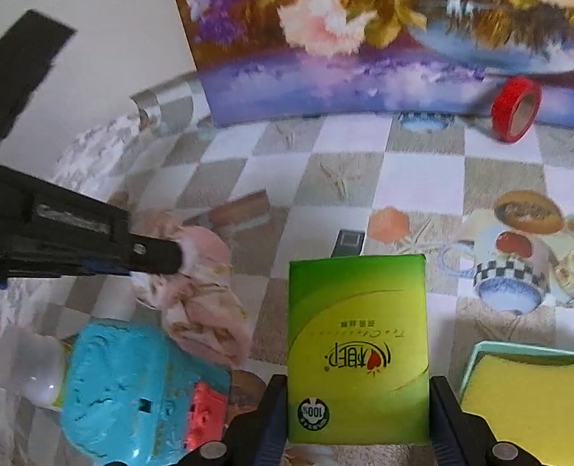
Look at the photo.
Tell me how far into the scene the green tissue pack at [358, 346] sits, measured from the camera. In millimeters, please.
103
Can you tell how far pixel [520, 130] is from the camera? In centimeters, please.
24
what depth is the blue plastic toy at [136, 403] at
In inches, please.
6
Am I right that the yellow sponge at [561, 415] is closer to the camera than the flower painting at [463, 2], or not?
Yes
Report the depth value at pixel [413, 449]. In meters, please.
0.16
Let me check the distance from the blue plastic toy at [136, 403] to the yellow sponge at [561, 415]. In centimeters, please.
20
